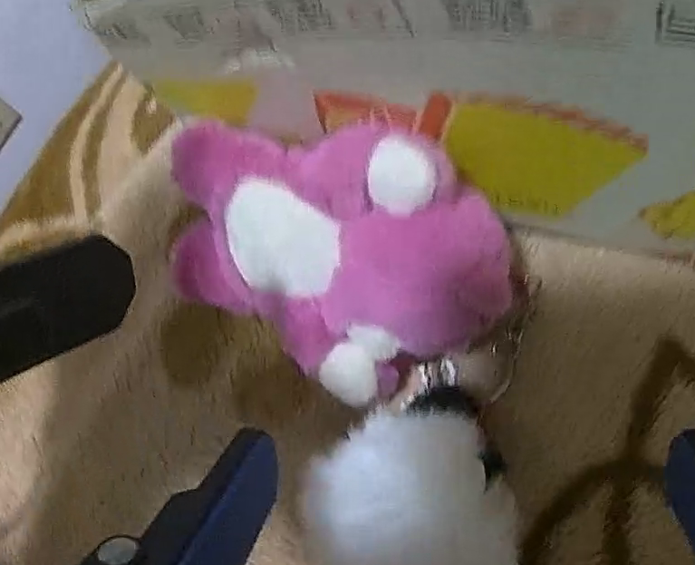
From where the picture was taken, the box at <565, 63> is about 92 mm away.
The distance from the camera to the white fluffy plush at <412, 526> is 108 mm.
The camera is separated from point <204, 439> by 190 mm.
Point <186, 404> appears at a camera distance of 199 mm.
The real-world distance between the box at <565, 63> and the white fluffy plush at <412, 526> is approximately 96 mm.
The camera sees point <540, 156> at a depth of 125 mm.
